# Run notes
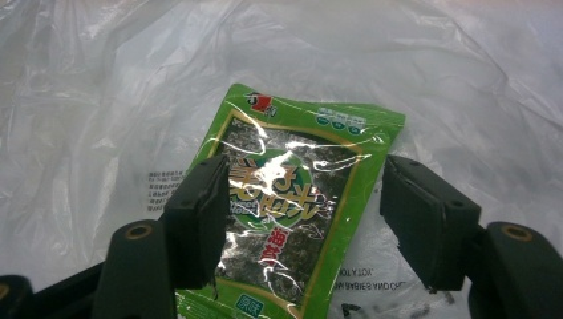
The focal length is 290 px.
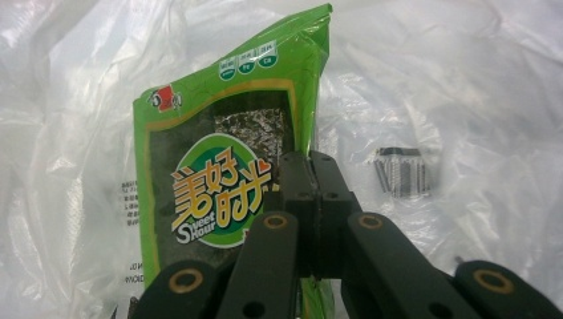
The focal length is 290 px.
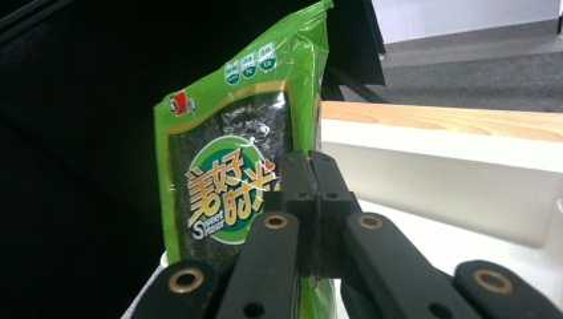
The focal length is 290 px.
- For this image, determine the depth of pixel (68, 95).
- The depth of pixel (68, 95) is 84.4 centimetres.
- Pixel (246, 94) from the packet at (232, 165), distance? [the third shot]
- The vector from pixel (246, 94) to the packet at (232, 165) has a length of 3.6 centimetres.
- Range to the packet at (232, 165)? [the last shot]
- As far as I can tell, the packet at (232, 165) is 14.3 centimetres from the camera.
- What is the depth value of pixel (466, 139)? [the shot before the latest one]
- Seen from the camera, pixel (466, 139) lies at a depth of 14.4 centimetres.
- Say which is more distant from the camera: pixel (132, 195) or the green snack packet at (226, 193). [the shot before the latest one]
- Comparing the green snack packet at (226, 193) and pixel (132, 195), the more distant object is pixel (132, 195).
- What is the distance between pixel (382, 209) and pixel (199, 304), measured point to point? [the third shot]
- Pixel (382, 209) and pixel (199, 304) are 27.9 centimetres apart.
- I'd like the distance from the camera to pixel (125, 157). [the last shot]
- Relative to the camera, pixel (125, 157) sits at a depth of 98.3 centimetres.
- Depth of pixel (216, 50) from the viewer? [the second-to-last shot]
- Pixel (216, 50) has a depth from the camera of 20.4 centimetres.
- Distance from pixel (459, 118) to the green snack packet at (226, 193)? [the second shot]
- As the crow flies, the green snack packet at (226, 193) to pixel (459, 118) is 12.2 centimetres.
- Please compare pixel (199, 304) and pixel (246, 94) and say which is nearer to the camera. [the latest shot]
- Between pixel (199, 304) and pixel (246, 94), the one closer to the camera is pixel (199, 304).
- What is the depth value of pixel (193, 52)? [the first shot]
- The z-distance from the camera to pixel (193, 52) is 22.7 centimetres.
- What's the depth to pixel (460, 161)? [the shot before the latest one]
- The z-distance from the camera to pixel (460, 161) is 14.3 centimetres.
